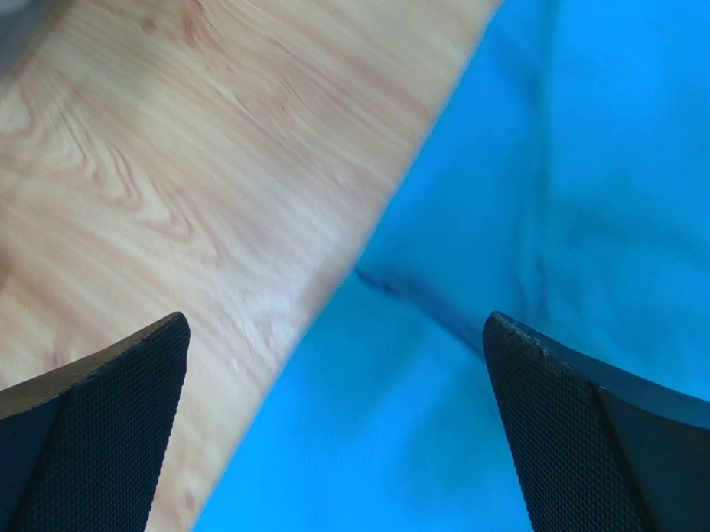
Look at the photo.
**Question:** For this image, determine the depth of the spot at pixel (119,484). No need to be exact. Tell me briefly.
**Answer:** Close to 10 cm.

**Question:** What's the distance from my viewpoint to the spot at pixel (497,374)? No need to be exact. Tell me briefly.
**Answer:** I'd estimate 14 cm.

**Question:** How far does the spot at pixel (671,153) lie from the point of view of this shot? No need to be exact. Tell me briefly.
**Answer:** About 18 cm from the camera.

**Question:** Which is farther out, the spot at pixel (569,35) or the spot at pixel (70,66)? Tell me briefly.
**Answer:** The farther one is the spot at pixel (70,66).

